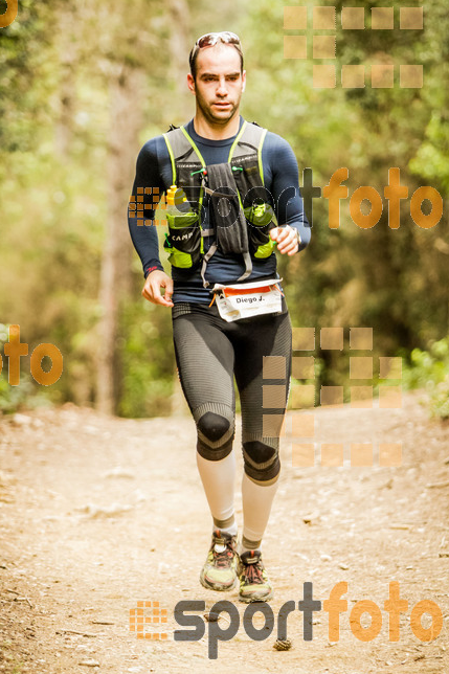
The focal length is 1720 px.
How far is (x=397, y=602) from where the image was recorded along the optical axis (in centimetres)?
861

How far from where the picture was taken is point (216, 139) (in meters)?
8.13

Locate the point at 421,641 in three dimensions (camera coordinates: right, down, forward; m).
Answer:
(0.87, 1.35, 7.59)

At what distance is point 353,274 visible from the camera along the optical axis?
35.8 m

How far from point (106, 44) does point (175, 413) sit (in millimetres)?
9079

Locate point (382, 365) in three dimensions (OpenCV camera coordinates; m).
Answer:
(3.18, 0.58, 34.51)

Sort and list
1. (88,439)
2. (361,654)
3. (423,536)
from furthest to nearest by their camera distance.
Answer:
(88,439)
(423,536)
(361,654)

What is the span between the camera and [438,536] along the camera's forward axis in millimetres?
11172

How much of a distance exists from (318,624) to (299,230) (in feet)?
6.13

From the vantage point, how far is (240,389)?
8.51 meters

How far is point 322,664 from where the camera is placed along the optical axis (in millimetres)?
7162

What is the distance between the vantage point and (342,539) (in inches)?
450

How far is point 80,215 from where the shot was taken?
1765 inches

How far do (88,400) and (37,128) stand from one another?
2151 centimetres

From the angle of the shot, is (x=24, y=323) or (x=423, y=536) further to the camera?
(x=24, y=323)

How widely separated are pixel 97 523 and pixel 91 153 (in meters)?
41.1

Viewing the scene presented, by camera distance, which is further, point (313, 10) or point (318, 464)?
point (313, 10)

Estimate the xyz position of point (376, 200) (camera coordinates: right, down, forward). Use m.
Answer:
(2.95, -2.65, 33.43)

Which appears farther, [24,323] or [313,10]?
[24,323]

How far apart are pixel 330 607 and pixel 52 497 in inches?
235

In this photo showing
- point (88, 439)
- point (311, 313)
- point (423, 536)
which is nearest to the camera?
point (423, 536)

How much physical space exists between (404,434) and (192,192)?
33.0 feet

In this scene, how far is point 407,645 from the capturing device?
750 centimetres
